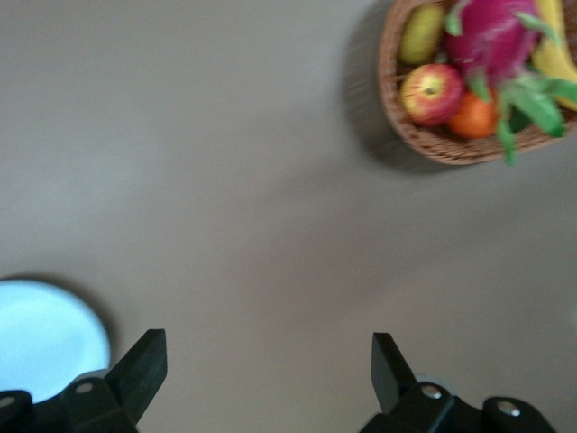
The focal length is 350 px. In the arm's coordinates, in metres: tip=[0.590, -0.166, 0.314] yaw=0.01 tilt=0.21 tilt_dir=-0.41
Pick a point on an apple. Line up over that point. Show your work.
Apple: at (434, 89)
Spot straight below the gripper: (238, 227)
Gap right in the picture ≈ 0.232 m
Gap up in the picture ≈ 0.167 m
Picture right, in the arm's axes = (cos(yaw), sin(yaw)) = (cos(0.01), sin(0.01)) = (1.000, 0.010)
Picture up, in the arm's axes = (-sin(yaw), cos(yaw)) = (-0.010, 1.000)
Move = gap right * picture right + gap up * picture up = 0.232 * (1.000, 0.010) + 0.167 * (-0.010, 1.000) = (0.230, 0.169) m
Target = tip + move = (0.590, -0.166) + (0.230, 0.169) = (0.820, 0.003) m
Distance to move = sqrt(0.230^2 + 0.169^2) = 0.285 m
Already lined up (within 0.02 m)? 0.285 >= 0.02, so no
